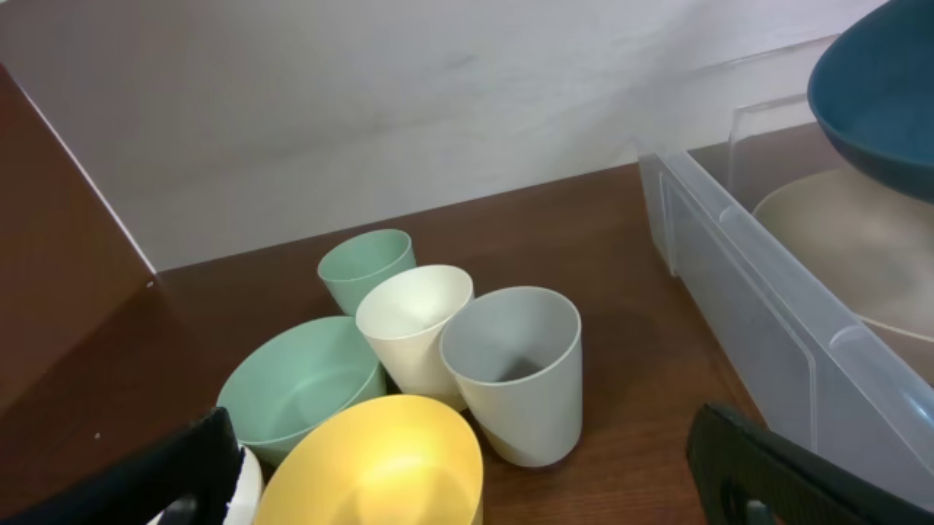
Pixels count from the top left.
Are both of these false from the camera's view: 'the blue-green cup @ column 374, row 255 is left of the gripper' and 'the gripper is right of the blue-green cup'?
no

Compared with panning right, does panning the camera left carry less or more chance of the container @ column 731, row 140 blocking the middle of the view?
less

